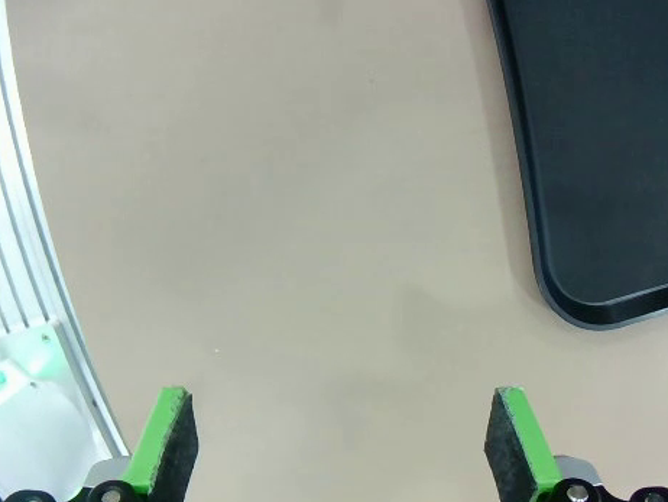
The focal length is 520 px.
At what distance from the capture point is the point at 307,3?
29.8 cm

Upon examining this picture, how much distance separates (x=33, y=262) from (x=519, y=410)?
50.1 cm

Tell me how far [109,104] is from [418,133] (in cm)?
19.9

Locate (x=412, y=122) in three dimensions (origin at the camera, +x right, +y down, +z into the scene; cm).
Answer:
(4.8, -8.0, 31.5)

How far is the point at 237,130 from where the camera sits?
1.036 feet

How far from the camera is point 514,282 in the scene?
339 millimetres

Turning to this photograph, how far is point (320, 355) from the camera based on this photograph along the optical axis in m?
0.349

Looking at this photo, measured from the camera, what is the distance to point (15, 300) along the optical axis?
0.484 metres

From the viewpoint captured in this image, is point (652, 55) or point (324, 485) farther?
point (324, 485)

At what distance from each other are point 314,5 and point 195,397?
27.6cm

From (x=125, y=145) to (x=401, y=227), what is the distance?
7.32 inches

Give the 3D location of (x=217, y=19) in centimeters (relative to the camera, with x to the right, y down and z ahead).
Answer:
(-7.2, -14.4, 30.0)

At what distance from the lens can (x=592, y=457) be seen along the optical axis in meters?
0.374

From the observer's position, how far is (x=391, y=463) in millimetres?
370

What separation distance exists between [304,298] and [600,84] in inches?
9.62

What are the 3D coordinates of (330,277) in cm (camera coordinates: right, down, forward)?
(-0.2, 1.7, 33.7)

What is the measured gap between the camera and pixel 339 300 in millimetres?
341

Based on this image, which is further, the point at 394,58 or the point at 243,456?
the point at 243,456

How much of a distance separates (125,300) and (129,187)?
0.078 m

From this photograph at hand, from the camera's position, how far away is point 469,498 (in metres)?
0.380
